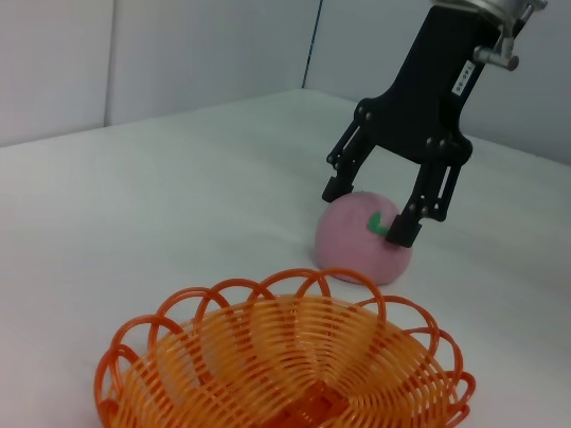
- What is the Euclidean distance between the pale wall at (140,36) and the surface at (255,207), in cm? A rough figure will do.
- Around 21 cm.
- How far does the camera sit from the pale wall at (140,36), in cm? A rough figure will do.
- Maybe 58 cm.
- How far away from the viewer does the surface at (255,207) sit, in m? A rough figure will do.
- 0.49 m.
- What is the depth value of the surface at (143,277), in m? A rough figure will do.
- That's 0.37 m.
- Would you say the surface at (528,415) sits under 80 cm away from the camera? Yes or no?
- yes
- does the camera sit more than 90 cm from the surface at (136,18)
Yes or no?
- no
